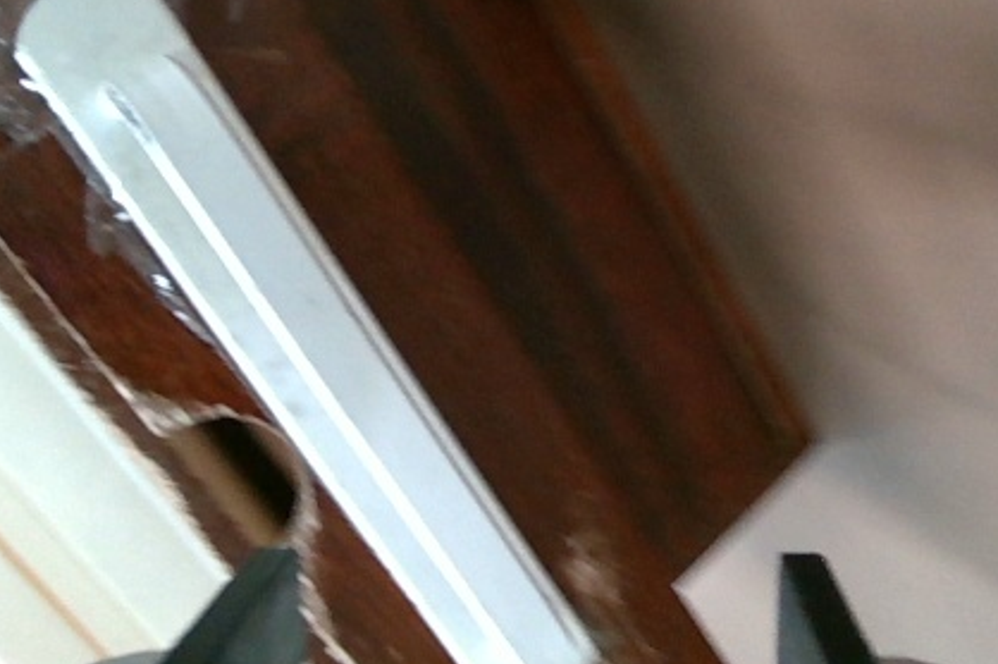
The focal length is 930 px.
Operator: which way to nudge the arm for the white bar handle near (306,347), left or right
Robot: left
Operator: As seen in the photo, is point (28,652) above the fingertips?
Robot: no
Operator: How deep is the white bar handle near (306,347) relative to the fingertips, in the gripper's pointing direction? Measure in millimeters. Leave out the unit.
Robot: 51
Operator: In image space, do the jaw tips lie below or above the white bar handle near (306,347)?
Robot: below
